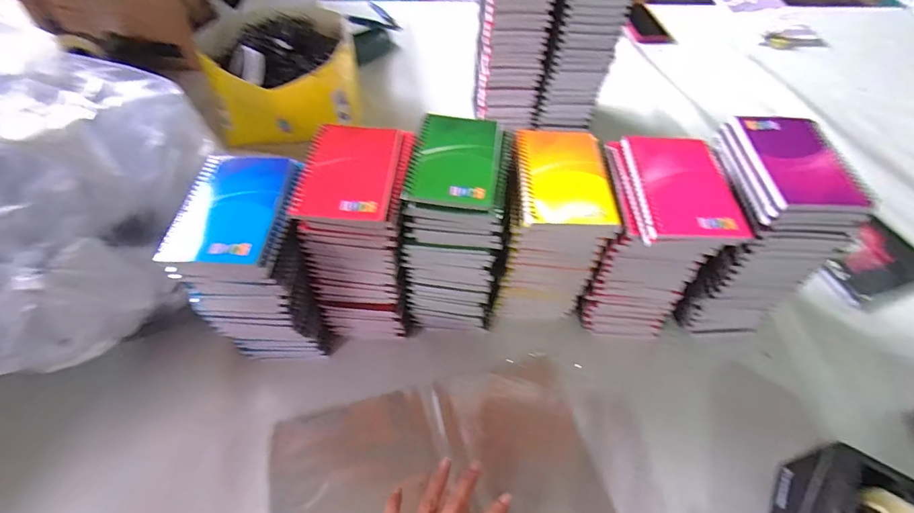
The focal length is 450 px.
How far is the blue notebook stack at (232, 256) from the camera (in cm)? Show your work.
Opposite edges: (250, 154), (250, 357)
Physical size ≈ 21.5 cm
Apparent size = 357 - 154 = 203 px
Distance = focal length × physical size / apparent size = 450 × 21.5 / 203 = 47.7 cm
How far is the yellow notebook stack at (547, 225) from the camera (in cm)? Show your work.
Opposite edges: (573, 130), (550, 320)
Physical size ≈ 21.7 cm
Apparent size = √((573 - 550)² + (320 - 130)²) = 191 px
Distance = focal length × physical size / apparent size = 450 × 21.7 / 191 = 51.1 cm
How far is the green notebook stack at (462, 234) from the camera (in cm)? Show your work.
Opposite edges: (459, 117), (443, 328)
Physical size ≈ 24.5 cm
Apparent size = √((459 - 443)² + (328 - 117)²) = 212 px
Distance = focal length × physical size / apparent size = 450 × 24.5 / 212 = 52.0 cm
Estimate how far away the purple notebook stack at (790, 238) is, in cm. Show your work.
Opposite edges: (751, 116), (751, 331)
Physical size ≈ 24.1 cm
Apparent size = 331 - 116 = 215 px
Distance = focal length × physical size / apparent size = 450 × 24.1 / 215 = 50.4 cm
